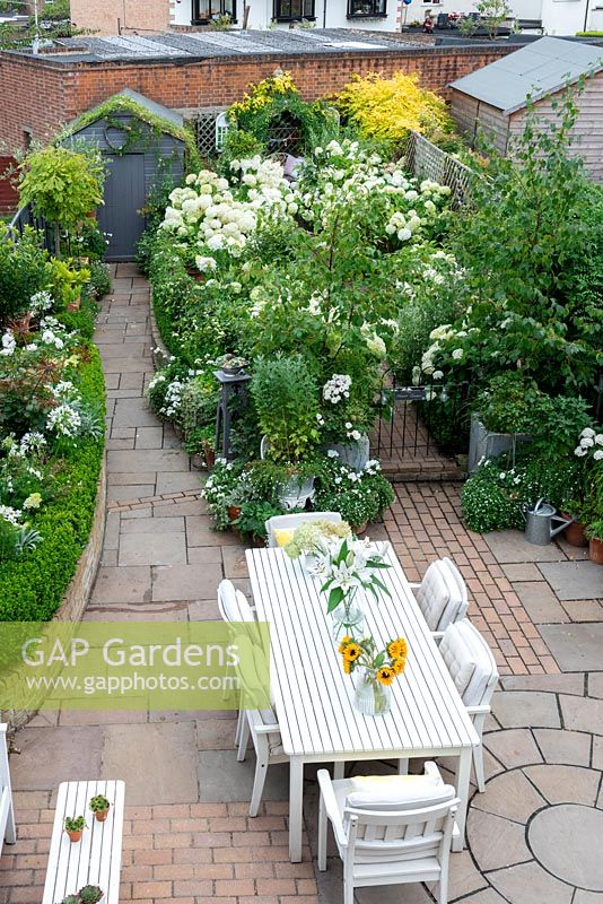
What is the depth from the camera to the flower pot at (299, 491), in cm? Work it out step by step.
Edges: (280, 493), (313, 493)
Physical size across the view ≈ 26.8 cm
Size in the image = 313 − 280 = 33 px
Focal length ≈ 1070 px
Distance = focal length × physical size / size in the image = 1070 × 26.8 / 33 = 869.0 cm
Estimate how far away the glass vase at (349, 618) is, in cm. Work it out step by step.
Edges: (347, 600), (357, 638)
Physical size across the view ≈ 22.7 cm
Size in the image = √((357 − 347)² + (638 − 600)²) = 39 px
Distance = focal length × physical size / size in the image = 1070 × 22.7 / 39 = 622.8 cm
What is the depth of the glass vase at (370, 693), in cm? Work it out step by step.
Edges: (371, 672), (371, 716)
Physical size across the view ≈ 23.6 cm
Size in the image = 716 − 672 = 44 px
Distance = focal length × physical size / size in the image = 1070 × 23.6 / 44 = 573.9 cm
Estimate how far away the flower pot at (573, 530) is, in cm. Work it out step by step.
Edges: (573, 517), (573, 546)
Physical size across the view ≈ 24.7 cm
Size in the image = 546 − 517 = 29 px
Distance = focal length × physical size / size in the image = 1070 × 24.7 / 29 = 911.3 cm
